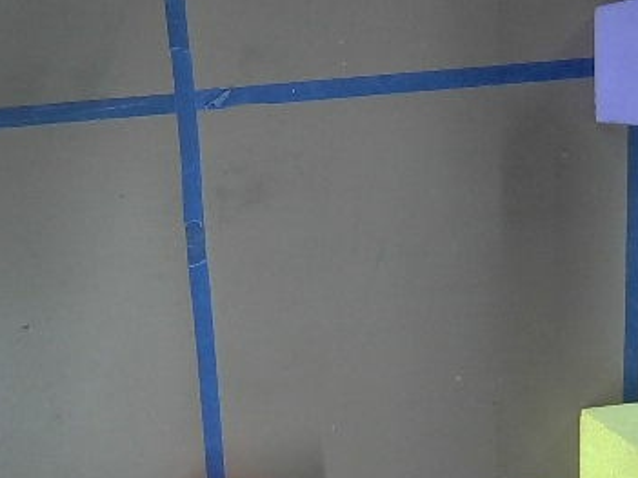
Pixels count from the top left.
point (48, 320) depth (mm) ... 430
measured depth of point (553, 68) (mm) ... 456
point (602, 137) z distance from camera (mm) ... 467
viewer distance to point (637, 17) (mm) ... 415
